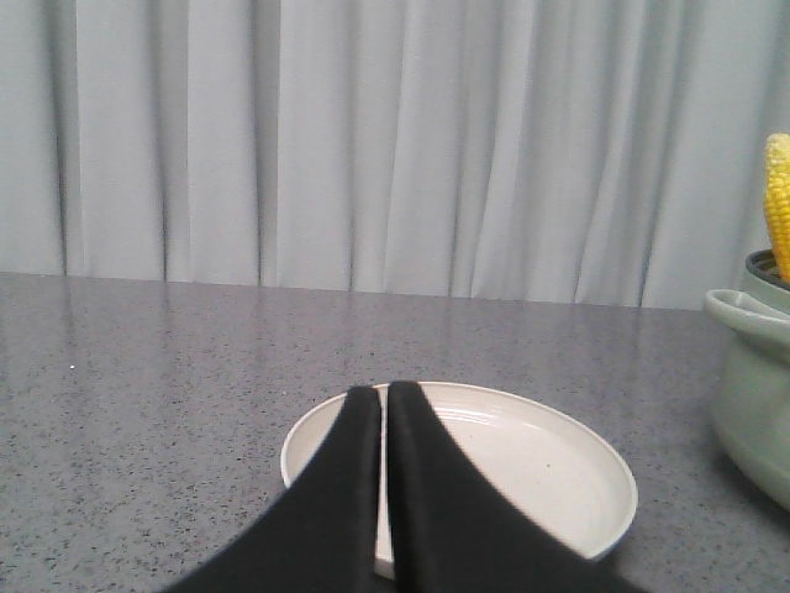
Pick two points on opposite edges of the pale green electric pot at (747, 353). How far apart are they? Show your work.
Real size: about 13.1 cm
Endpoints: (747, 258), (747, 475)
Size in the image = 475 - 258 = 217 px
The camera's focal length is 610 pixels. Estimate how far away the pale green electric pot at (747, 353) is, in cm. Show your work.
Depth = focal length * real size / size in the image = 610 * 13.1 / 217 = 36.8 cm
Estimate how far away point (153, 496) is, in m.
0.351
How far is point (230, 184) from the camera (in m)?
0.761
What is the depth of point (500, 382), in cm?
52.7
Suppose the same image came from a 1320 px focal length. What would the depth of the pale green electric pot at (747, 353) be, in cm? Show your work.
Depth = focal length * real size / size in the image = 1320 * 13.1 / 217 = 79.7 cm
